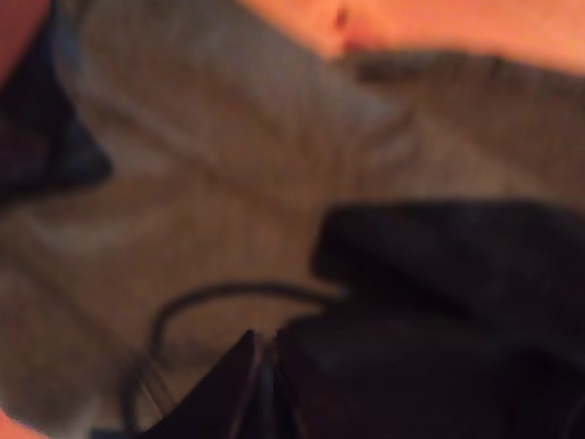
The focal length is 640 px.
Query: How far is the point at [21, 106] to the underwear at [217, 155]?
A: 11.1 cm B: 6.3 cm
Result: A
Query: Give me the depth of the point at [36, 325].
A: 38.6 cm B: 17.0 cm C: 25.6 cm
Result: C
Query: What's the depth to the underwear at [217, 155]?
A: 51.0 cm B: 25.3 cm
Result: B
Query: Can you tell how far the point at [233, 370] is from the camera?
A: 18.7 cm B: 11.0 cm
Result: B
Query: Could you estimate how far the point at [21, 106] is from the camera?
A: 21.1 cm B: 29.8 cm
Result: B
